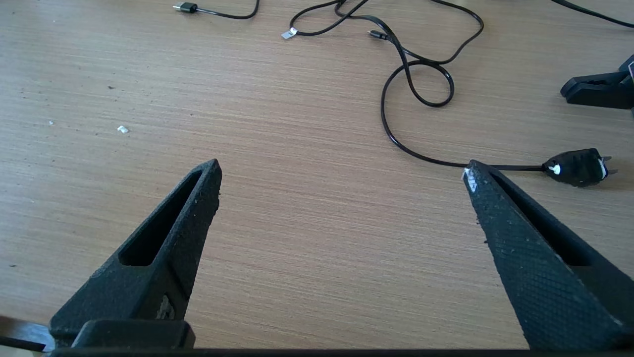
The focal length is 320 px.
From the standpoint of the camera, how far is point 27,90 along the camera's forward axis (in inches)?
13.55

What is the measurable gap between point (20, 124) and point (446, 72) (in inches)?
17.21

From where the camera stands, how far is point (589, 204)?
0.262 metres

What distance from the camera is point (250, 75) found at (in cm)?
33.9

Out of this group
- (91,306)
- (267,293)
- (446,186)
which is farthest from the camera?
(446,186)

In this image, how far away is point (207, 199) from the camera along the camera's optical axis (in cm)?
10.3

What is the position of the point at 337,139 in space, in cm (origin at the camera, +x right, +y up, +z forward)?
(1.8, 3.8, 29.9)

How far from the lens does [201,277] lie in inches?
9.84

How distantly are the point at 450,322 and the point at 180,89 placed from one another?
1.081ft

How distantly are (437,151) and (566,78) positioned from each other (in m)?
0.165

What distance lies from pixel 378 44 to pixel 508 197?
30.0 centimetres

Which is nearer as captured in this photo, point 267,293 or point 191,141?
point 267,293

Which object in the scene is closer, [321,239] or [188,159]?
[321,239]

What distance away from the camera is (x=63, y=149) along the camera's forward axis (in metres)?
0.309

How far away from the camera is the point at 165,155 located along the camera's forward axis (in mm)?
300

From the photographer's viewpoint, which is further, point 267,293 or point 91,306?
point 267,293

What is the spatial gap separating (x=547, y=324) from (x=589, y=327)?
0.47 inches

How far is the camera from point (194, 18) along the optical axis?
38.6 centimetres

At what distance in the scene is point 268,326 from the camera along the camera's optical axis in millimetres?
232

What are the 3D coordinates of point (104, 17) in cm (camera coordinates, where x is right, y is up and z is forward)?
(-26.7, 20.3, 39.5)

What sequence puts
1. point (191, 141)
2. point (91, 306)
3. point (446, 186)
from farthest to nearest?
point (191, 141)
point (446, 186)
point (91, 306)

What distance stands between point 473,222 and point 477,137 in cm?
8.4

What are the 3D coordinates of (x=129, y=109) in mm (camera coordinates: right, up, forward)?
(-194, 72, 327)
